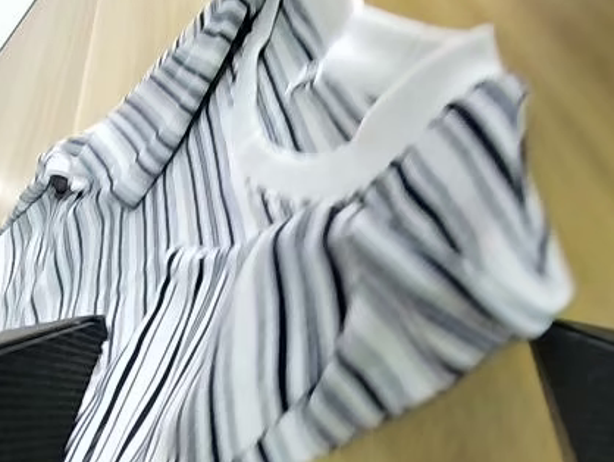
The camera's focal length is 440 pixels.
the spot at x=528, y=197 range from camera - 9.5 cm
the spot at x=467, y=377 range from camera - 9.6 cm
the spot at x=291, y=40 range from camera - 20.0 cm
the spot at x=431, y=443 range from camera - 9.4 cm
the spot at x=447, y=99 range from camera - 11.9 cm
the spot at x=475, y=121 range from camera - 10.2 cm
